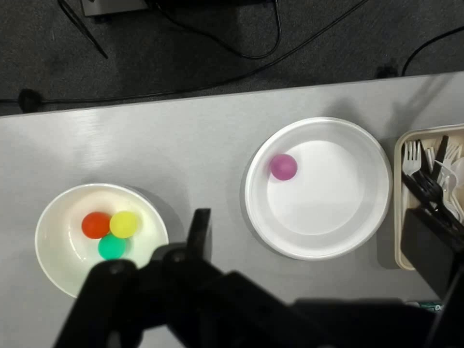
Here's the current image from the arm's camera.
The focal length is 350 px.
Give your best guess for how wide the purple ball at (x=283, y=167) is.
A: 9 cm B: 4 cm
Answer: B
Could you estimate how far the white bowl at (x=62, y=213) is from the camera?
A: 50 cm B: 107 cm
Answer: A
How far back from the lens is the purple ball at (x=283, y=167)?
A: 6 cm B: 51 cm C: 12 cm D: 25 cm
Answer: B
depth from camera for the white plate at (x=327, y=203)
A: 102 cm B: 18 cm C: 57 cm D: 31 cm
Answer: C
